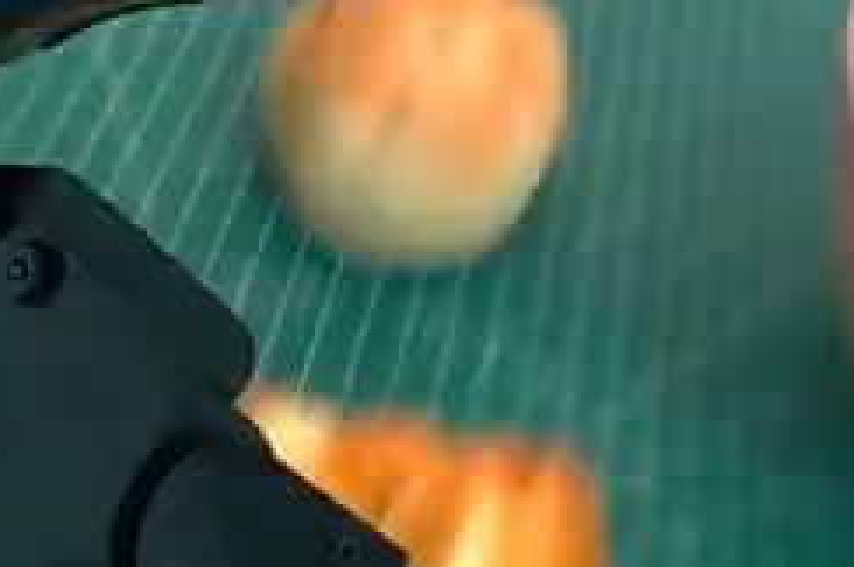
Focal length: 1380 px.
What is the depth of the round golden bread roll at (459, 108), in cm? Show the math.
Actual span ≈ 7.1 cm
Endpoints: (268, 136), (569, 93)
Span in the image = √((569 − 268)² + (136 − 93)²) = 304 px
Depth = focal length × actual span ÷ span in the image = 1380 × 7.1 ÷ 304 = 32.2 cm
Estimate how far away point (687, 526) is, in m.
0.292
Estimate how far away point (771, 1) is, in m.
0.432
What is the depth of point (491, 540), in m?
0.225
